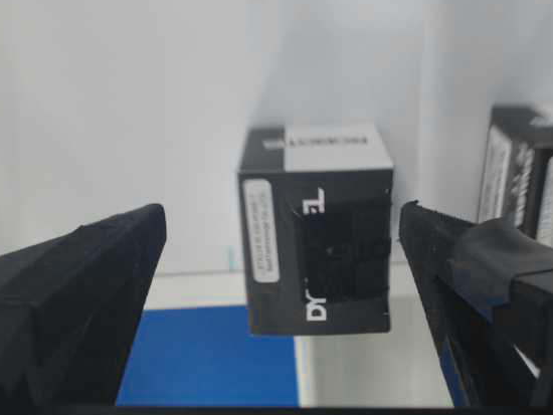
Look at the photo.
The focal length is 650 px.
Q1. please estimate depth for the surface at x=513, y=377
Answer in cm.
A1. Roughly 12.6 centimetres.

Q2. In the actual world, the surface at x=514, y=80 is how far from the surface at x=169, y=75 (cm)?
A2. 12.6 centimetres or so.

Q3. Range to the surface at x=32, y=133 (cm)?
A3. It's roughly 25.1 centimetres from the lens.

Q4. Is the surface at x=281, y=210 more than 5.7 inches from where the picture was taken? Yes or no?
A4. yes

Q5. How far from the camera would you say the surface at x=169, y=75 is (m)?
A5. Roughly 0.240 metres.

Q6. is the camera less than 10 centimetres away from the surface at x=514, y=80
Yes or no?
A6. no

